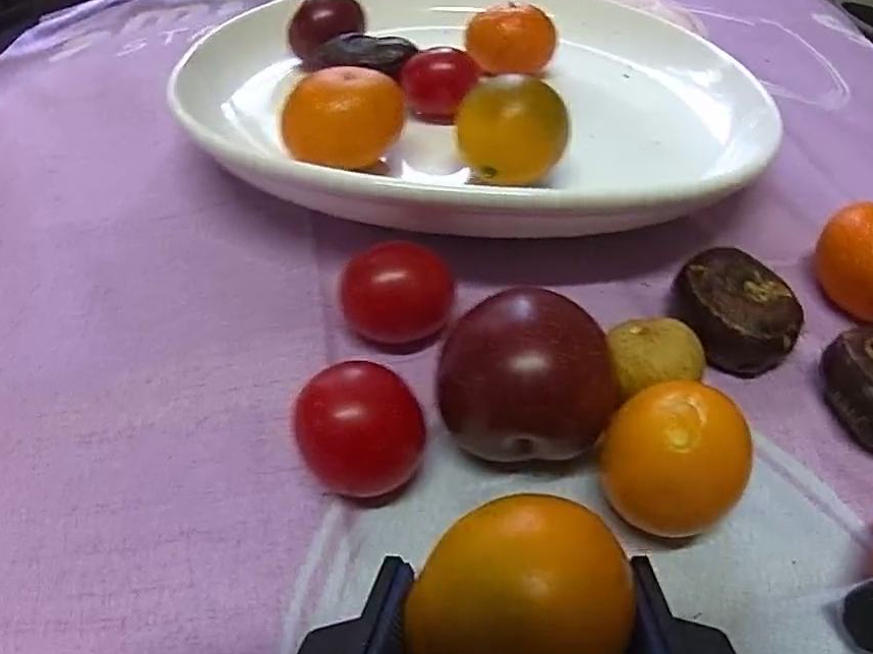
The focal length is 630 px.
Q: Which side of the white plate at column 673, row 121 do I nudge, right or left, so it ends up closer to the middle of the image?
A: right
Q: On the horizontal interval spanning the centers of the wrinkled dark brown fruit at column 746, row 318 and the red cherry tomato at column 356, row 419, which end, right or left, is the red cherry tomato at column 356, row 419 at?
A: left
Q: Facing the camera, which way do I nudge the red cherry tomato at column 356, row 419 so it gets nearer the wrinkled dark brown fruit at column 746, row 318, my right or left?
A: left
